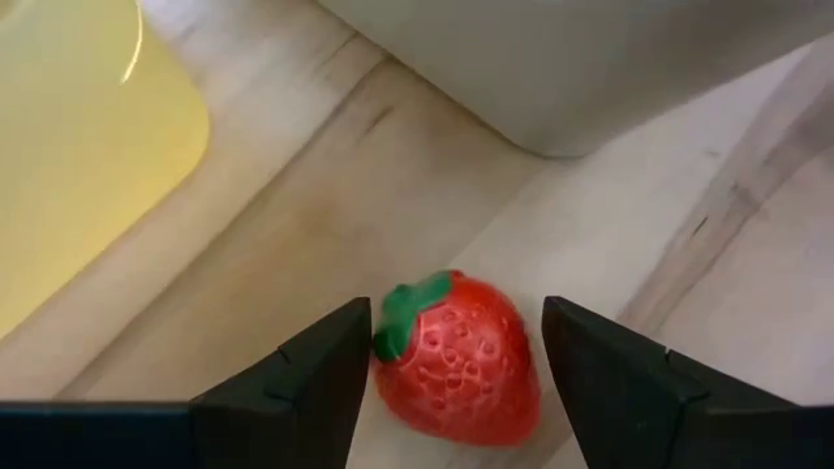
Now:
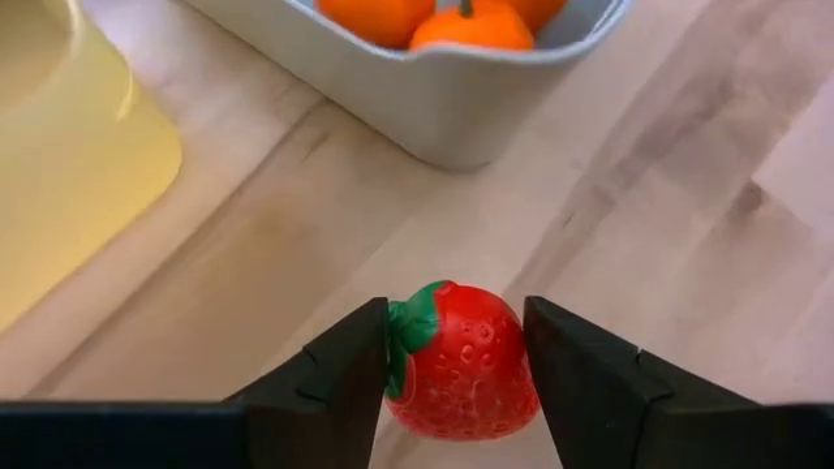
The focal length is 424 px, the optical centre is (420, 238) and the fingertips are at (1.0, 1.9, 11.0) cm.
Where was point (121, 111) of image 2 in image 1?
[128, 70]
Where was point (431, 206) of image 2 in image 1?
[525, 202]
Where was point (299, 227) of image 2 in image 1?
[353, 224]
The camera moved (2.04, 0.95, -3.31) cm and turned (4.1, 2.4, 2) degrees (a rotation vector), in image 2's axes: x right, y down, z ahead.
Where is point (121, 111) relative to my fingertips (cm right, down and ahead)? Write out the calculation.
In image 1: (128, 70)
Lens distortion: small
With the camera's turn undone = (128, 70) rotated by (-4.1, -2.4, -2) degrees = (104, 110)
Parallax in x = 104 - 121 = -17 px
Pixels from centre = 104 - 420 = -316 px
Depth = (focal length * move right - pixels from centre * move ahead) / parallax = (424 * 2.04 - (-316) * (-3.31)) / (-17) = (864.96 - 1045.96) / (-17) = -181 / (-17) = 10.6 cm
Right of the camera = (x - centre x) * depth / focal length = (121 - 420) * 10.6 / 424 = -7.5 cm
Down from the camera = (y - centre y) * depth / focal length = (111 - 238) * 10.6 / 424 = -3.2 cm
Offset = (right, down, depth) - fingertips = (-7.5, -3.2, 10.6) - (1.0, 1.9, 11.0) = (-8.5, -5.1, -0.4) cm
Between the fingers? no
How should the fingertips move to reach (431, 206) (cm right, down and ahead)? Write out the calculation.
In image 1: (525, 202)
Lens distortion: small
With the camera's turn undone = (525, 202) rotated by (-4.1, -2.4, -2) degrees = (505, 229)
Parallax in x = 505 - 431 = 74 px
Pixels from centre = 505 - 420 = 85 px
Depth = (focal length * move right - pixels from centre * move ahead) / parallax = (424 * 2.04 - 85 * (-3.31)) / 74 = (864.96 - (-281.35)) / 74 = 1146.31 / 74 = 15.5 cm
Right of the camera = (x - centre x) * depth / focal length = (431 - 420) * 15.5 / 424 = 0.4 cm
Down from the camera = (y - centre y) * depth / focal length = (206 - 238) * 15.5 / 424 = -1.2 cm
Offset = (right, down, depth) - fingertips = (0.4, -1.2, 15.5) - (1.0, 1.9, 11.0) = (-0.6, -3.1, 4.5) cm
Between the fingers? no
